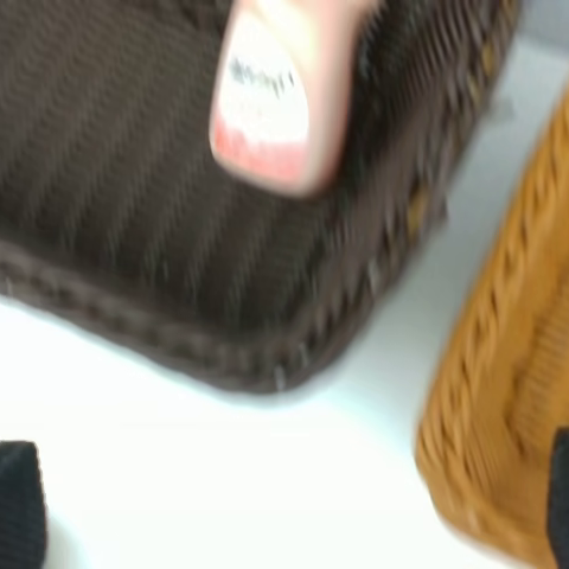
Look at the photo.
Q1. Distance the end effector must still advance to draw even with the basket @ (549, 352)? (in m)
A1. 0.16 metres

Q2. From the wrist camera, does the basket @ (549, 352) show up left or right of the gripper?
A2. Right

